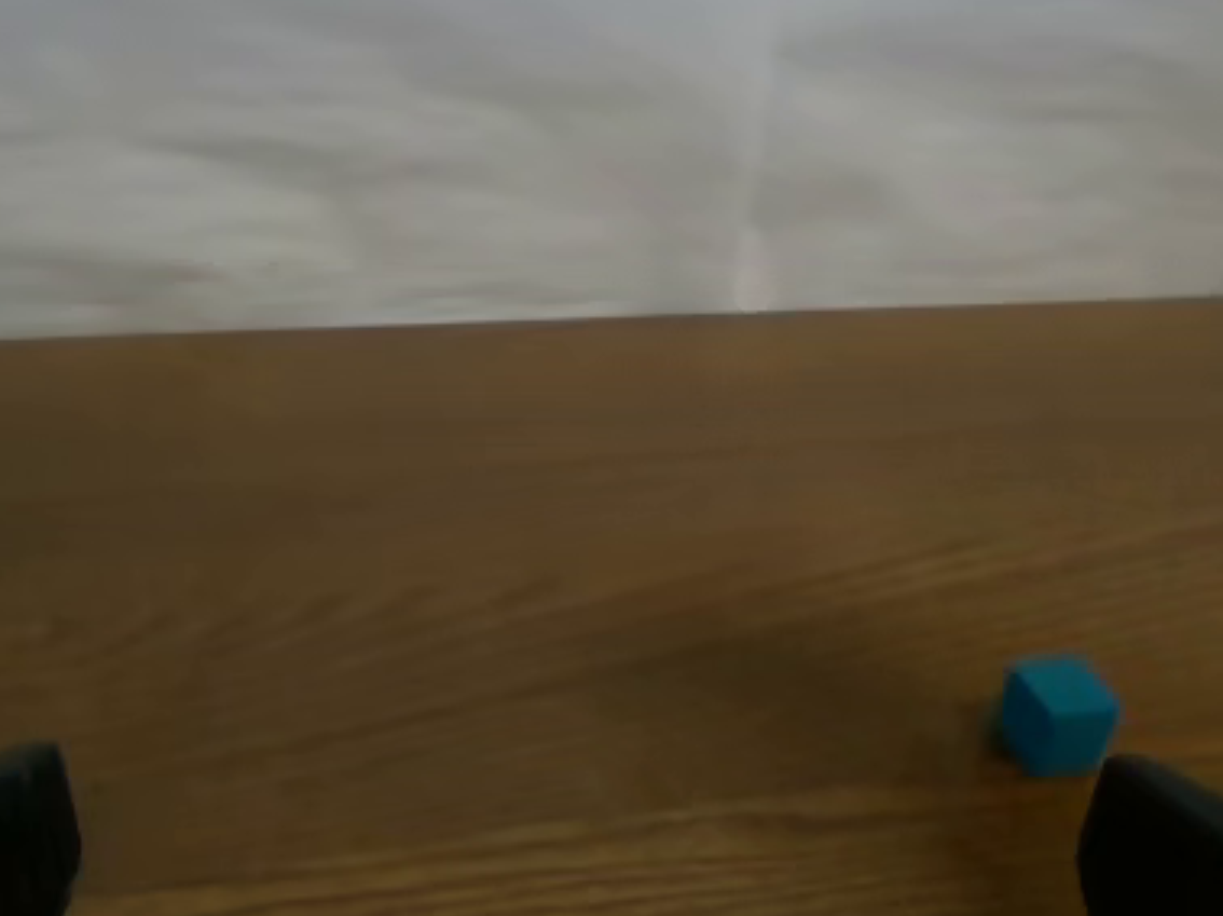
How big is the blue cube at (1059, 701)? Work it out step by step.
Physical span ~ 3.8 cm
Opposite edges: (1059, 658), (1059, 775)
Span in pixels = 775 - 658 = 117 px
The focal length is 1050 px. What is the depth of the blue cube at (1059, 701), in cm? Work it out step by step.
Depth = focal length * physical span / span in pixels = 1050 * 3.8 / 117 = 34.1 cm
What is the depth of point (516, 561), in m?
0.44
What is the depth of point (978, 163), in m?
0.67
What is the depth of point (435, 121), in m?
0.59
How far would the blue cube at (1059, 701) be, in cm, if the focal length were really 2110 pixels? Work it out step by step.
Depth = focal length * physical span / span in pixels = 2110 * 3.8 / 117 = 68.5 cm
